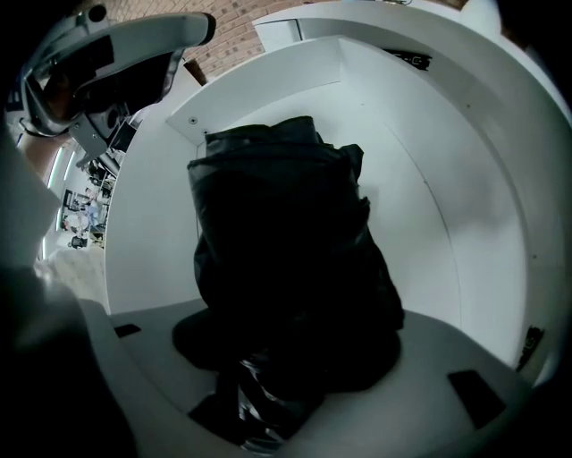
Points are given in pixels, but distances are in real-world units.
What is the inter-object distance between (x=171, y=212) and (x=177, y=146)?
4.80 inches

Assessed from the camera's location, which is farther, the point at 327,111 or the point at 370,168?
the point at 327,111

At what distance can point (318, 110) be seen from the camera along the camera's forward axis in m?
0.151

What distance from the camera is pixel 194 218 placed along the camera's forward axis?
6.95 inches

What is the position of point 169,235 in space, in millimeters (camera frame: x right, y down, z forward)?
(-143, 10, 132)

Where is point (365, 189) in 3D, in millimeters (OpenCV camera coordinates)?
(78, -38, 121)

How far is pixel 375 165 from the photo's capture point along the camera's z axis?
12.1cm

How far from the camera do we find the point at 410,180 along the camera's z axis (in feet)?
0.351

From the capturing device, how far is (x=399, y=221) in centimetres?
10.7

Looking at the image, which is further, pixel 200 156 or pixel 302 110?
pixel 200 156

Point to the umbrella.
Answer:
[287, 241]

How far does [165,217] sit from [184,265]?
0.207 ft

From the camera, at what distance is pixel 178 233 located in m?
0.145

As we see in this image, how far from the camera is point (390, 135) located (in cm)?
11.9

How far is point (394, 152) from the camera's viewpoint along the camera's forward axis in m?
0.116

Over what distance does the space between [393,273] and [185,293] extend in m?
0.228

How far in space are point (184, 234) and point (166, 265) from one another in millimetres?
48

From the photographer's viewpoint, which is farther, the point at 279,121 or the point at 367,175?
the point at 279,121
